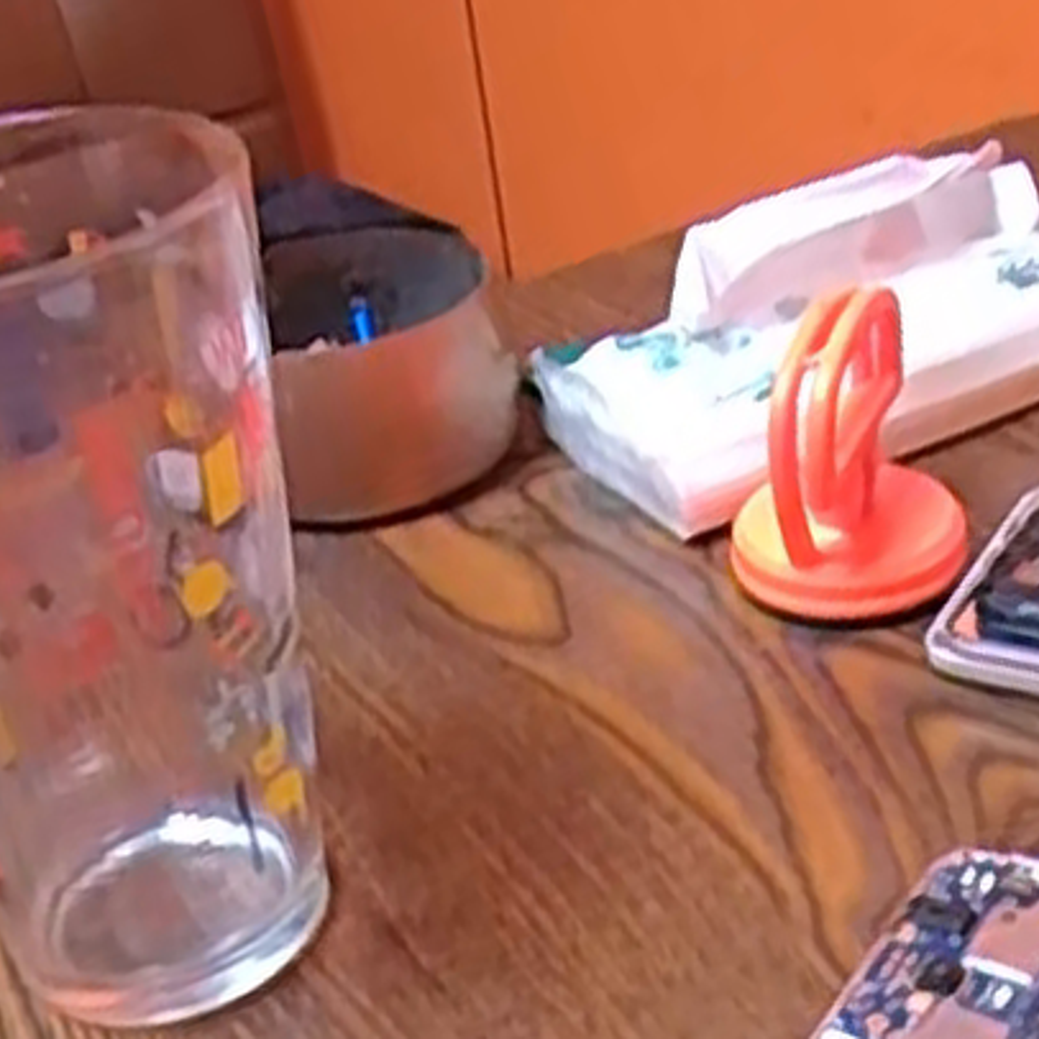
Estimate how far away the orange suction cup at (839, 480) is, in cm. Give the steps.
Endpoints: (849, 288), (849, 622)
Physical size ≈ 7.5 cm
Size in pixels = 622 − 288 = 334 px
Focal length ≈ 1800 px
Distance from the camera = focal length × physical size ÷ size in pixels = 1800 × 7.5 ÷ 334 = 40.4 cm
